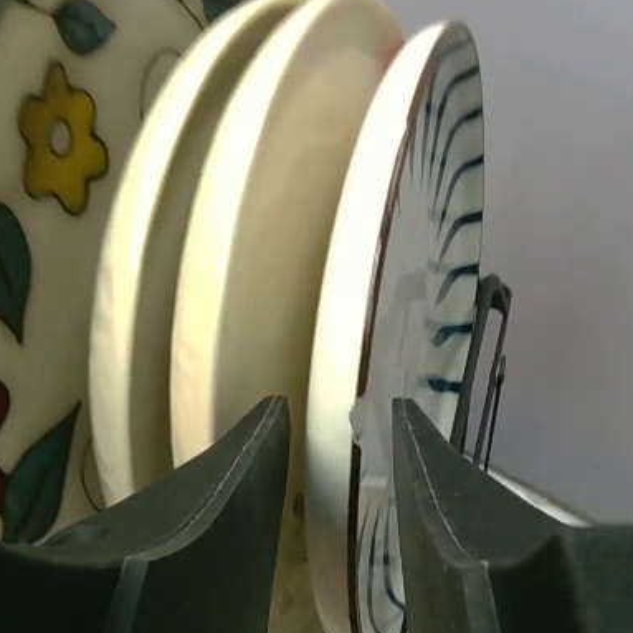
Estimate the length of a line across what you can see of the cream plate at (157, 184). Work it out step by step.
Real span ~ 11.7 cm
Edge pixels: (101, 478), (235, 8)
Span in the image = sqrt((235 - 101)**2 + (478 - 8)**2) = 489 px
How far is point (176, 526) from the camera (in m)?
0.077
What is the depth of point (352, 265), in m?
0.130
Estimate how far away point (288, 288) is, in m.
0.142
